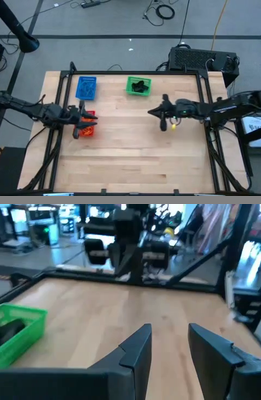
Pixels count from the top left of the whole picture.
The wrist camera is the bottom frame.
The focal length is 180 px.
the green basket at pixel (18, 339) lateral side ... left
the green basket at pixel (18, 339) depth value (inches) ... 13.5
